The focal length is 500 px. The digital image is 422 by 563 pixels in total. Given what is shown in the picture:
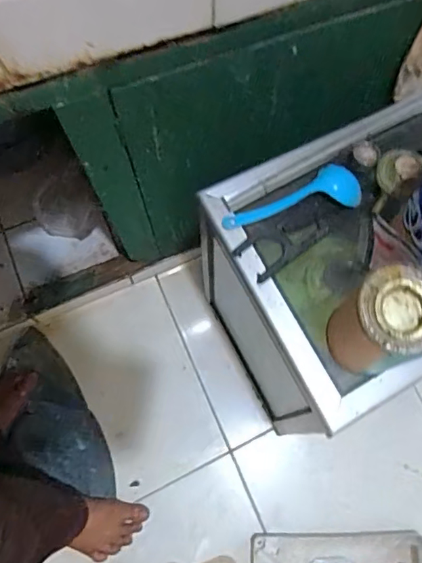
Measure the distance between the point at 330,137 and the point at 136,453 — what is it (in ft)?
2.465

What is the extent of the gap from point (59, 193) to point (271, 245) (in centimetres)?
56.9

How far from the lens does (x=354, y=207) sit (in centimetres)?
59.4

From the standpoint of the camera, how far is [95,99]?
530mm

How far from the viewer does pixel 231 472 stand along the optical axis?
3.447 ft

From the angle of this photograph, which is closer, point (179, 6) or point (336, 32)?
point (179, 6)

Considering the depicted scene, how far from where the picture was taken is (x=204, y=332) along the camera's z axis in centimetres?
114.2

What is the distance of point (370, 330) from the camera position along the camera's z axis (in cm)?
43.4

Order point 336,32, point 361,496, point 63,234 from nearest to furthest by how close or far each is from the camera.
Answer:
point 336,32, point 361,496, point 63,234

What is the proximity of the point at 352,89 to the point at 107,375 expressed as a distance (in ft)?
2.544

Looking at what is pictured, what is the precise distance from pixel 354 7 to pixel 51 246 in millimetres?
818

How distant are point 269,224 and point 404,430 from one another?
2.195 ft

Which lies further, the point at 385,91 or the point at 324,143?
the point at 385,91

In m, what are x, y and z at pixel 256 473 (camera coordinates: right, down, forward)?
(0.099, 0.383, 1.047)

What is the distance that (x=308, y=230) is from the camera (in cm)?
61.1

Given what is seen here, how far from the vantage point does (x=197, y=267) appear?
3.824 ft

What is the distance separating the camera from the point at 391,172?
0.587m

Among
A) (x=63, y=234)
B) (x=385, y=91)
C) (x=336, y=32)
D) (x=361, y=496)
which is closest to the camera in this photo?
(x=336, y=32)

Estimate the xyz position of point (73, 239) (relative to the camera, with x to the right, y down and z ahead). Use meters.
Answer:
(-0.295, -0.100, 1.130)

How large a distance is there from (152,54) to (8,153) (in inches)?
21.31

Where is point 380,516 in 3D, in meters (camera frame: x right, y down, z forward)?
(0.337, 0.454, 0.991)

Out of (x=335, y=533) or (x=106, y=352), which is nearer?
(x=335, y=533)

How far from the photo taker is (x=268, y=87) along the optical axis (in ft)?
2.065
